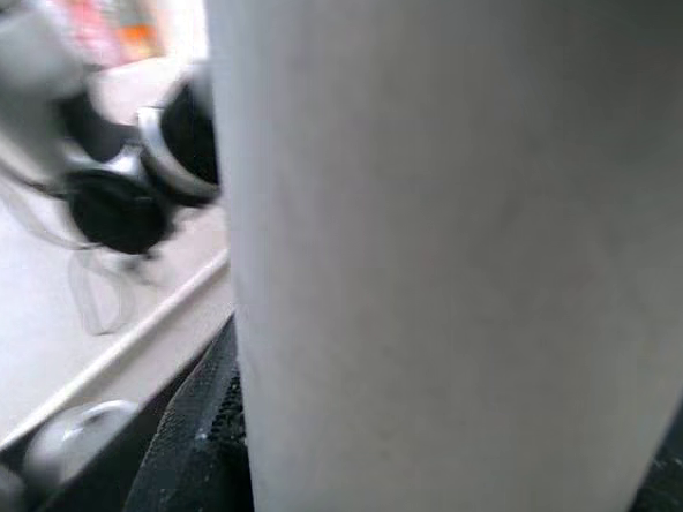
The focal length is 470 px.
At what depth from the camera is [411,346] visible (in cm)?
5.0

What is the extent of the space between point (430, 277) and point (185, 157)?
24.8 centimetres

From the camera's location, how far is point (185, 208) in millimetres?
301

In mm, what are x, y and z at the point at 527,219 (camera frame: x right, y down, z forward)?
(17, -3, 43)

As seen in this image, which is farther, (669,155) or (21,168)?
(21,168)

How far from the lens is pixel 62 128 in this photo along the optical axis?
29.8 cm

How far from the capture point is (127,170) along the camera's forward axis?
282 millimetres

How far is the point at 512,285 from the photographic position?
0.046 m

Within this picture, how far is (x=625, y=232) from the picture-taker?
0.044 m

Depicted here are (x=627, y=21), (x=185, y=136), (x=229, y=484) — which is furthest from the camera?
(x=185, y=136)

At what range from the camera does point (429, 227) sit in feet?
0.147

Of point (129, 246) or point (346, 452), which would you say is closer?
point (346, 452)

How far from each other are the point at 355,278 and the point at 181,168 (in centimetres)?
24.8

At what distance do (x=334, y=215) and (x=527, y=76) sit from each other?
0.022 meters

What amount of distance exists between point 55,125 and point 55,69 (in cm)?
3.4

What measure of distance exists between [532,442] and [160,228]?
299 millimetres

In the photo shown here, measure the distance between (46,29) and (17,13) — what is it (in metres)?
0.015

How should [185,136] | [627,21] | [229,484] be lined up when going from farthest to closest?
[185,136] → [229,484] → [627,21]

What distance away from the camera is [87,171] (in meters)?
0.292

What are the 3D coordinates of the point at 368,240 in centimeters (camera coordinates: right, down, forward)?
(0.3, -0.2, 4.7)

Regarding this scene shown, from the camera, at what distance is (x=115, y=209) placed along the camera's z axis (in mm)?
294

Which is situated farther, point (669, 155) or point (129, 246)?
point (129, 246)

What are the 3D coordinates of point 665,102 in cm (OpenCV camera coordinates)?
(2.8, -1.3, 4.0)
